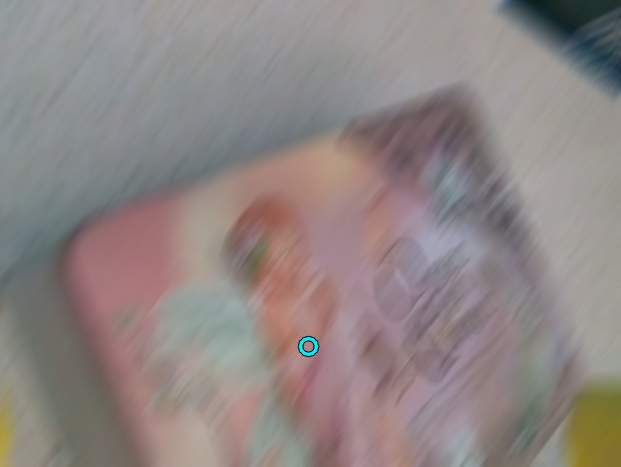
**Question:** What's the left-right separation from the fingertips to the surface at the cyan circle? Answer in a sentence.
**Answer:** Centering the tool tip on the surface at the cyan circle calls for a sideways translation of 0.3 in to the right.

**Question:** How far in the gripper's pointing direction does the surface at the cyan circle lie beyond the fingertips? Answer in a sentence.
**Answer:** The along-axis distance from the fingertips to the surface at the cyan circle works out to 4.3 in.

